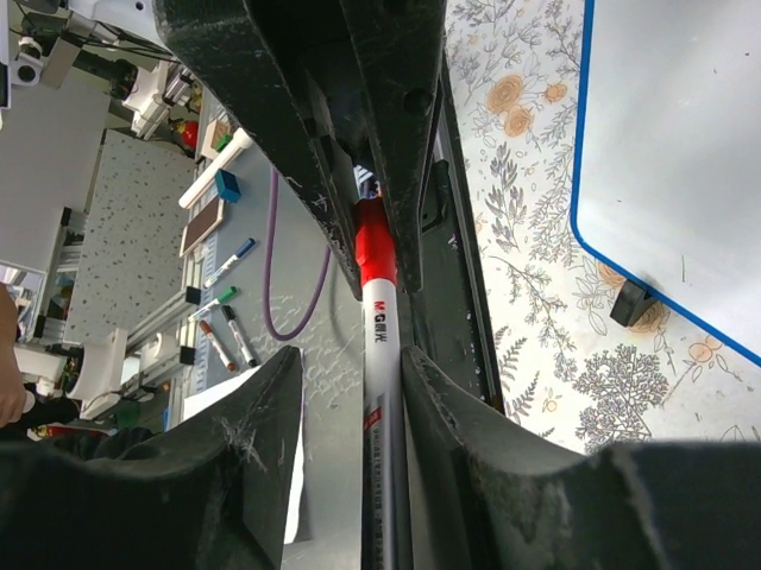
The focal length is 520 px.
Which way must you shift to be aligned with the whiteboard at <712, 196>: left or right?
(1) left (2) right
2
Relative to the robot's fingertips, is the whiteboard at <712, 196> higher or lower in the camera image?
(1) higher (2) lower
1
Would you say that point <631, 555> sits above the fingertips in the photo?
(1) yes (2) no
2
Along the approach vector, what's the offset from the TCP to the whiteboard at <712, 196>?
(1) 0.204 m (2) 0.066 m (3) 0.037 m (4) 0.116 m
4
